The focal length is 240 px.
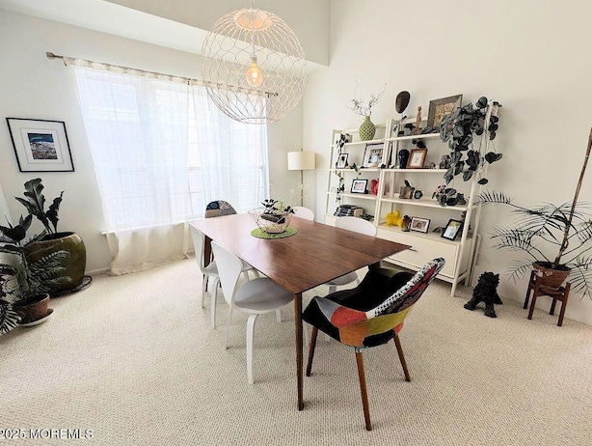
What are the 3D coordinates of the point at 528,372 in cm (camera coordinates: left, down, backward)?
(-146, 93, -155)

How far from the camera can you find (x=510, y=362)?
1.62 metres

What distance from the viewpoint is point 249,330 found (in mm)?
1408

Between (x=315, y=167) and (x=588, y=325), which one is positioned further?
(x=315, y=167)

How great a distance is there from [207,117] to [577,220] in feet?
12.8

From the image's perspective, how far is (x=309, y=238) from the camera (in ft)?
6.14

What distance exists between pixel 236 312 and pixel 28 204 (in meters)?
2.10

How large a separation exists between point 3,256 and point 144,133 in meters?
1.75

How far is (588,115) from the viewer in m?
1.85

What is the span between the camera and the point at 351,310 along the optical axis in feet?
3.67

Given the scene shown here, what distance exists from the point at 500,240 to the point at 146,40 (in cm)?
429

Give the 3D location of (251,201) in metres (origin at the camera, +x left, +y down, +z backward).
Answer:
(0.72, -0.35, -3.90)

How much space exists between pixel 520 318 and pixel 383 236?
4.40 feet

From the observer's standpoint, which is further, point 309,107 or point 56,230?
point 309,107

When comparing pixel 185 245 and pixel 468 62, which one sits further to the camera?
pixel 185 245

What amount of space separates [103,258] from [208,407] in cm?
250

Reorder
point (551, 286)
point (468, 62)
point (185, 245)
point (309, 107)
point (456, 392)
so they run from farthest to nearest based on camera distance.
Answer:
point (309, 107), point (185, 245), point (468, 62), point (551, 286), point (456, 392)

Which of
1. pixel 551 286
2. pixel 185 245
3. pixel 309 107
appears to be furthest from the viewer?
pixel 309 107

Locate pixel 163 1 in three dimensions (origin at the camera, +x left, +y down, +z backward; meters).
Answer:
(1.22, -2.03, -2.23)

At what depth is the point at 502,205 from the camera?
91.5 inches

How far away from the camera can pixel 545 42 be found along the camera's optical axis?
1944 millimetres

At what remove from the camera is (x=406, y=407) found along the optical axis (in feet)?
4.34

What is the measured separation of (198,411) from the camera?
1308 mm
